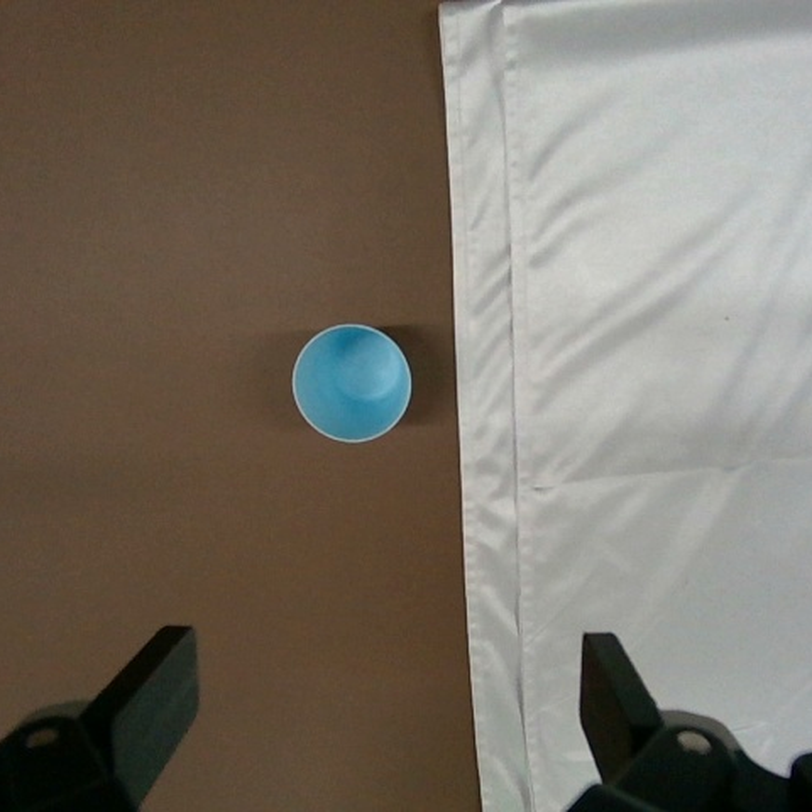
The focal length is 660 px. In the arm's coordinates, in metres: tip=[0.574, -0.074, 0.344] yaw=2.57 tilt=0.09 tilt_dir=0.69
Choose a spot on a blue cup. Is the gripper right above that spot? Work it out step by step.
Blue cup: pixel (352, 373)
Going straight down, the gripper lands at: (431, 414)
Error right in the image ≈ -0.059 m
Error up in the image ≈ 0.033 m
Image right, in the arm's axes = (cos(yaw), sin(yaw)) = (cos(2.57), sin(2.57)) = (-0.841, 0.541)
Image up, in the arm's axes = (-sin(yaw), cos(yaw)) = (-0.541, -0.841)
Move = error right × image right + error up × image up = -0.059 × (-0.841, 0.541) + 0.033 × (-0.541, -0.841) = (0.032, -0.060) m
Target = tip + move = (0.574, -0.074) + (0.032, -0.060) = (0.606, -0.134) m
Distance to move = √(0.032² + (-0.060)²) = 0.068 m
Lined up (within 0.02 m)? 0.068 ≥ 0.02, so no
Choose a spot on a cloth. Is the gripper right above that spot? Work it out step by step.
Cloth: pixel (709, 193)
Going straight down, the gripper lands at: (431, 414)
Error right in the image ≈ 0.205 m
Error up in the image ≈ 0.160 m
Image right, in the arm's axes = (cos(yaw), sin(yaw)) = (cos(2.57), sin(2.57)) = (-0.841, 0.541)
Image up, in the arm's axes = (-sin(yaw), cos(yaw)) = (-0.541, -0.841)
Move = error right × image right + error up × image up = 0.205 × (-0.841, 0.541) + 0.160 × (-0.541, -0.841) = (-0.259, -0.024) m
Target = tip + move = (0.574, -0.074) + (-0.259, -0.024) = (0.315, -0.098) m
Distance to move = √((-0.259)² + (-0.024)²) = 0.260 m
Lined up (within 0.02 m)? 0.260 ≥ 0.02, so no
